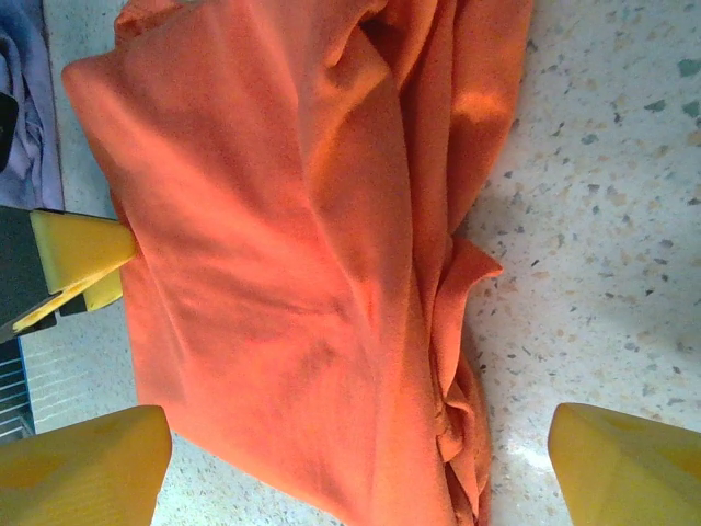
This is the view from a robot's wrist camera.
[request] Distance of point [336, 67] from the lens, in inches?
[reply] Around 4.1 inches
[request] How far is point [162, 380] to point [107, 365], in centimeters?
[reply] Around 17.4 centimeters
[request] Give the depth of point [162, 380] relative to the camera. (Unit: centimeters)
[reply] Around 21.3 centimeters
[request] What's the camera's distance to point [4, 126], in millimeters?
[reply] Around 225 millimeters
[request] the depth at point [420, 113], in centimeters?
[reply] Around 11.1 centimeters
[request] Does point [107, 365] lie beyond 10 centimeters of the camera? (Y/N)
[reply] Y
